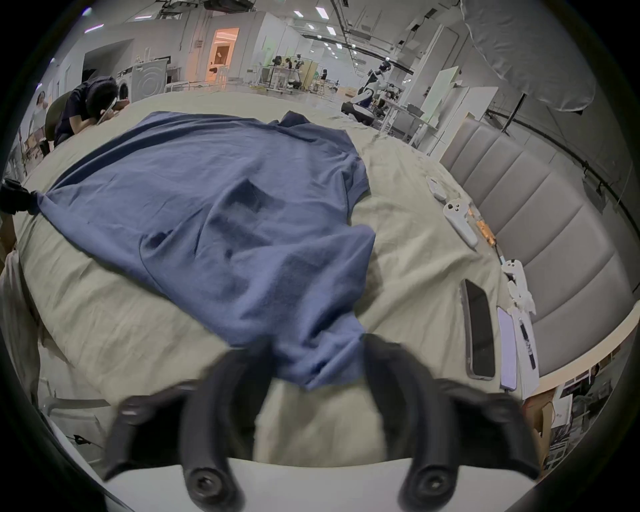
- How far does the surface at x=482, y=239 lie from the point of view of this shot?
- ~16.2 inches.
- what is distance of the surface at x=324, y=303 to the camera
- ~5.8 inches.
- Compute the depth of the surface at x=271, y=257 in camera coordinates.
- ~6.3 inches.
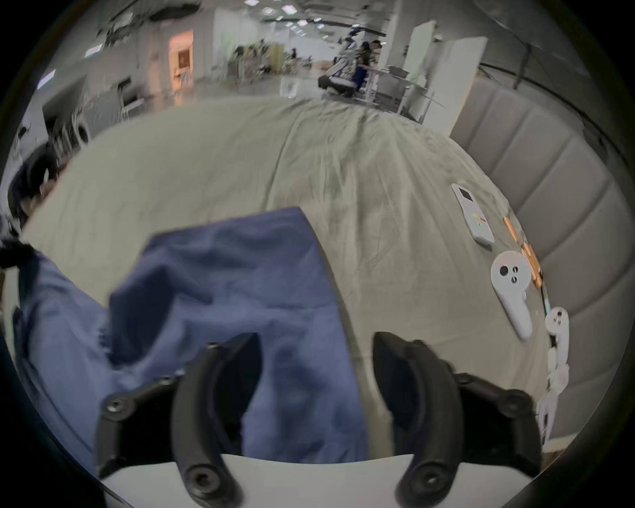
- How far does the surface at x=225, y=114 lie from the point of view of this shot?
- ~14.7 inches.
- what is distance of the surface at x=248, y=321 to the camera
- ~5.2 inches.
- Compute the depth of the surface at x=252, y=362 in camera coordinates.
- ~3.6 inches.
